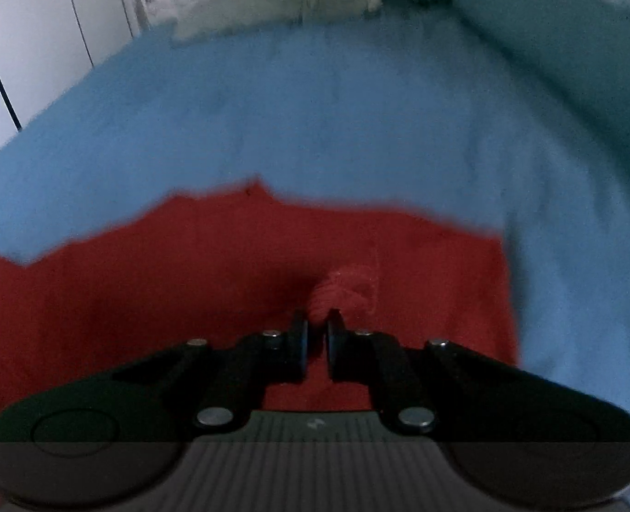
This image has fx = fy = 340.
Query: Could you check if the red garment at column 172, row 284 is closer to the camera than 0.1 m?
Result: Nope
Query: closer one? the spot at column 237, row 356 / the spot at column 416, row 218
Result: spot at column 237, row 356
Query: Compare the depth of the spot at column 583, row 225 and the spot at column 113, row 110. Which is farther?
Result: spot at column 113, row 110
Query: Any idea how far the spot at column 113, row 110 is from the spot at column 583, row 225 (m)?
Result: 0.759
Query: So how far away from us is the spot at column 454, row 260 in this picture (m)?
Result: 0.230
